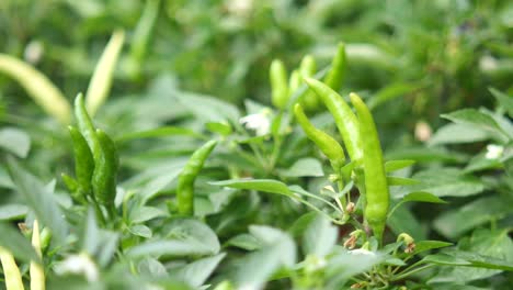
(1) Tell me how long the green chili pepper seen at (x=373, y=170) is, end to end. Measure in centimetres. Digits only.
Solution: 6.7
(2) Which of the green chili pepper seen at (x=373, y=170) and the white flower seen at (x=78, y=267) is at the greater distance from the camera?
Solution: green chili pepper
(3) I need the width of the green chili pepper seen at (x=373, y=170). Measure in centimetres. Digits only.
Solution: 0.9
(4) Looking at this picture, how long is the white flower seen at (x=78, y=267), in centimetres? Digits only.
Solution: 1.6
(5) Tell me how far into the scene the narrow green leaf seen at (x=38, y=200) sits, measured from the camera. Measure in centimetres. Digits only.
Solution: 38.8
